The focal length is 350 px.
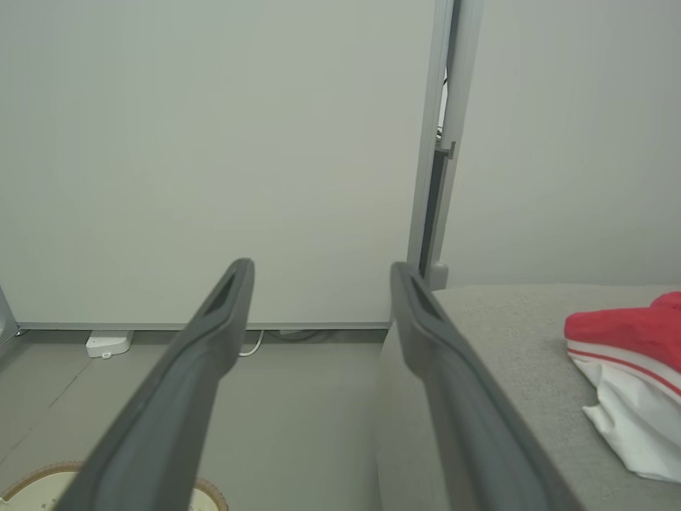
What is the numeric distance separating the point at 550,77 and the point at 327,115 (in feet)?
1.334

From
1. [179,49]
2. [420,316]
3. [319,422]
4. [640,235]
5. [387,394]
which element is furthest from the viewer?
[640,235]

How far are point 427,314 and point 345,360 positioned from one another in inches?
31.11

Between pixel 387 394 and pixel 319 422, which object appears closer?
pixel 387 394

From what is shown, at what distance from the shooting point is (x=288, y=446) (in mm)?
631

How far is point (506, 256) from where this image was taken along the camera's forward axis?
78.3 cm

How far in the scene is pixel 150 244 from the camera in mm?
725

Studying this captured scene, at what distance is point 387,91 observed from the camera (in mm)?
624

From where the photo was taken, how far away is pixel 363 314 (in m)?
0.832

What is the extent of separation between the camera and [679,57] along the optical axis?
0.611 m

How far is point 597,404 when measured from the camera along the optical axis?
0.281m

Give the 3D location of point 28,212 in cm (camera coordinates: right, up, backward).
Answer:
(-65.2, 9.0, -67.8)

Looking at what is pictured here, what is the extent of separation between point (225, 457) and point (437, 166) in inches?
26.58

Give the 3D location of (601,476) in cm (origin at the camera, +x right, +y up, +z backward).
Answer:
(17.5, -14.8, -23.0)

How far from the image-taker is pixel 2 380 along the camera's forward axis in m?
0.726

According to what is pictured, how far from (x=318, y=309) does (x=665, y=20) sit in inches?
33.61

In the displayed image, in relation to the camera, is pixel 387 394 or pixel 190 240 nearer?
pixel 387 394

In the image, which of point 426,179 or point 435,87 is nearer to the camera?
point 435,87

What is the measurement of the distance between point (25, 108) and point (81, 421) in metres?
0.609

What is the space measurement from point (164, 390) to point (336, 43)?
25.62 inches

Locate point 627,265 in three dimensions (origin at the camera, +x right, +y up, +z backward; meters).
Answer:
(0.660, -0.024, -0.805)

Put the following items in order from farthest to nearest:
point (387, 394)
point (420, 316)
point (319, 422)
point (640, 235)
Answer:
point (640, 235)
point (319, 422)
point (387, 394)
point (420, 316)

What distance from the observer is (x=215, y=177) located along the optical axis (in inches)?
26.45
